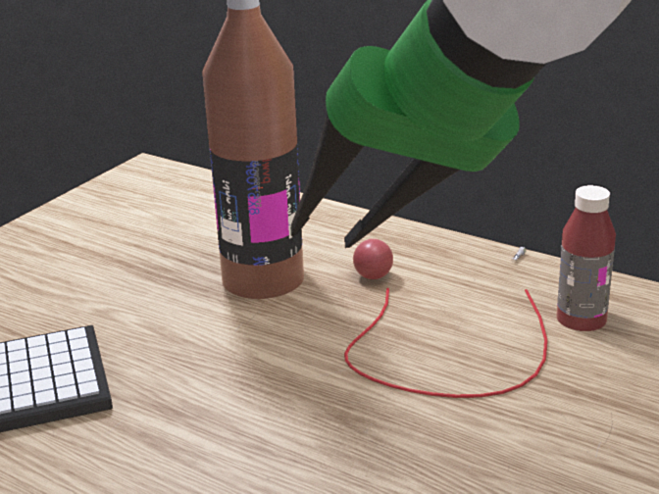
From this vantage point, how far off is the ball seen at x=373, y=259? (Unit: meters)
Answer: 1.115
What's the depth of the bottle seen at x=586, y=262 in this frame? (Unit: meters)
Answer: 1.004
What's the depth to the spot at pixel x=244, y=477? (Unit: meters)
Answer: 0.867
